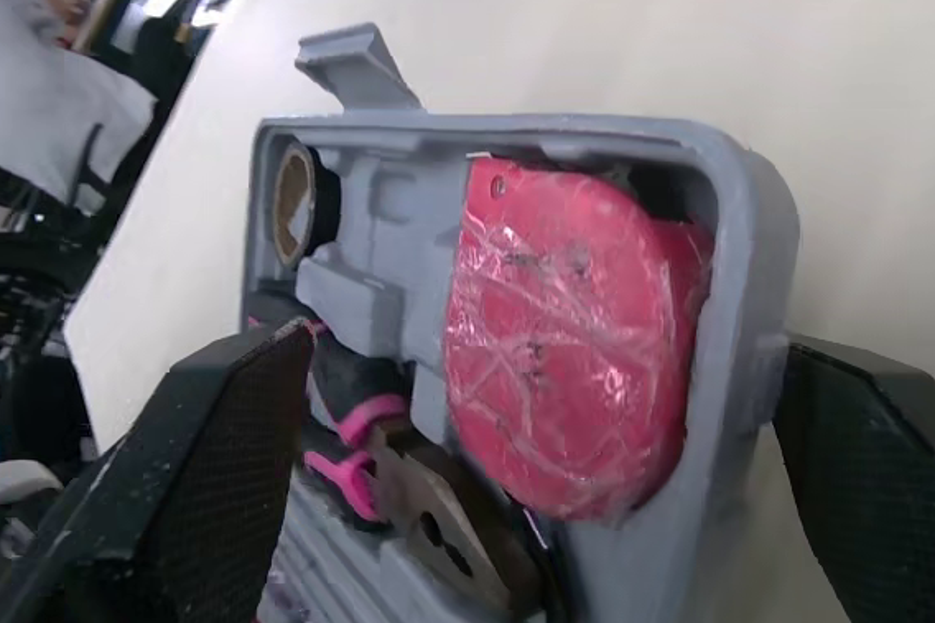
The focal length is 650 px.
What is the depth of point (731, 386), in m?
0.078
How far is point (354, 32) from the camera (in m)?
0.128
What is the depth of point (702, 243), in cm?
8.3
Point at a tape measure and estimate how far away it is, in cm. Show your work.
Position in the image: (568, 345)
Endpoints: (543, 513), (596, 176)
Span in the image = √((596 - 543)² + (513 - 176)²) = 341 px
Actual span ≈ 5.3 cm
Depth = focal length · actual span / span in the image = 650 · 5.3 / 341 = 10.1 cm
